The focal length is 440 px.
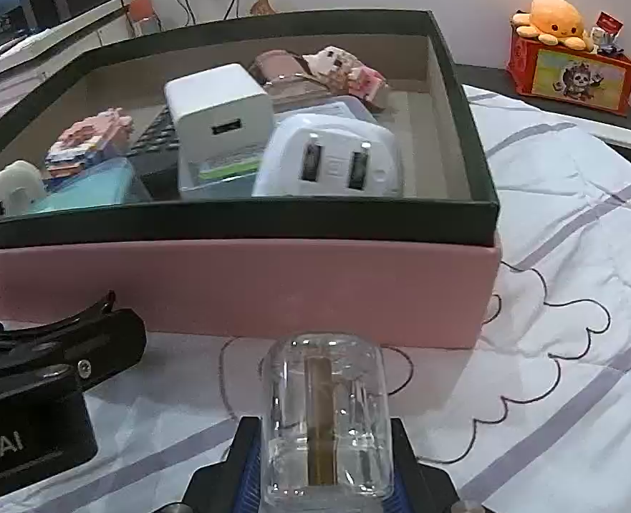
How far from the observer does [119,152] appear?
246 mm

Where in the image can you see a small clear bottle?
[326,405]

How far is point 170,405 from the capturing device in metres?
0.138

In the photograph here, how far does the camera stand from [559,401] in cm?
12.2

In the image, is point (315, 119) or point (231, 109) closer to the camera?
point (315, 119)

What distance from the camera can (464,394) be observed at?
13.0 centimetres

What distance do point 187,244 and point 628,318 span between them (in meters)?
0.163

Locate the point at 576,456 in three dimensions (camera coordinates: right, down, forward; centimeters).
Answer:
(8.1, 5.8, 10.8)

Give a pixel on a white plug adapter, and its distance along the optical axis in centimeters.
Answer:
(326, 161), 11.7 centimeters

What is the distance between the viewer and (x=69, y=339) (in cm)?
11.2

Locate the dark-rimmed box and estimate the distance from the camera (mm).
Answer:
[198, 222], 123 mm

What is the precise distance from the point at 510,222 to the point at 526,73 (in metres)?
1.035

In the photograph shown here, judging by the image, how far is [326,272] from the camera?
0.128m

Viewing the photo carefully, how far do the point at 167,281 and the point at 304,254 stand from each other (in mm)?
48

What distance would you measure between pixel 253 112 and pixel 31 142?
0.671 feet

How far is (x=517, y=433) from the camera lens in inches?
4.61

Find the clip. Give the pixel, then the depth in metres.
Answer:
(56, 332), 0.117 metres

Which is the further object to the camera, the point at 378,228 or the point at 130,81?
the point at 130,81

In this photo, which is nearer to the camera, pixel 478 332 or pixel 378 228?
pixel 378 228

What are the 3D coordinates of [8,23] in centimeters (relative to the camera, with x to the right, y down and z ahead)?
(-112.6, -92.8, 118.5)

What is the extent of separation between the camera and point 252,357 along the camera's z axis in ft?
0.489
